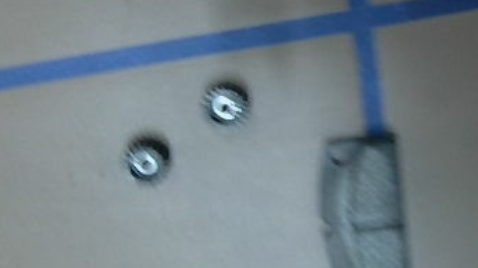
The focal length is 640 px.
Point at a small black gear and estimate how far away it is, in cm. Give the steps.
Position in the image: (227, 103)
Opposite edges: (204, 104), (249, 104)
Apparent size = 249 - 204 = 45 px
True size: about 2.1 cm
Depth = focal length * true size / apparent size = 640 * 2.1 / 45 = 29.9 cm
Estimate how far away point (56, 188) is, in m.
0.312
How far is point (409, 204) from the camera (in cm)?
32.2
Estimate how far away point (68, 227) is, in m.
0.319
